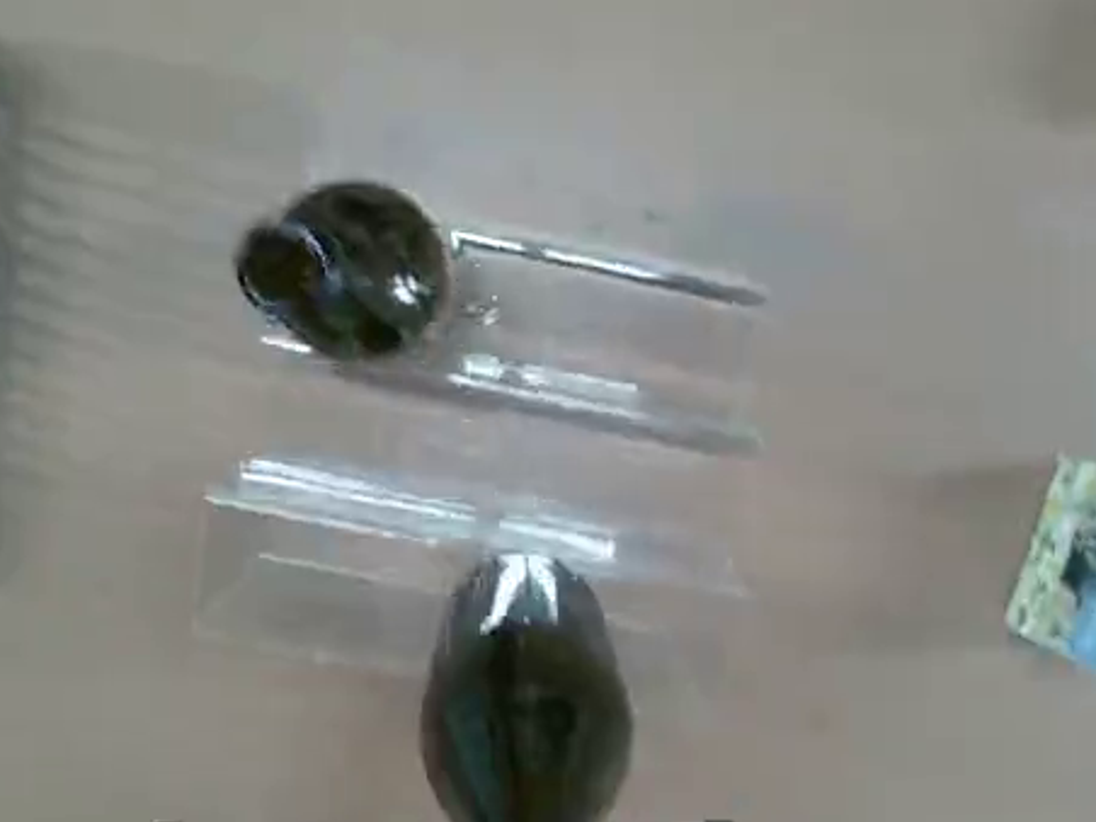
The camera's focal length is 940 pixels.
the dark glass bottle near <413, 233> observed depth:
0.360 meters
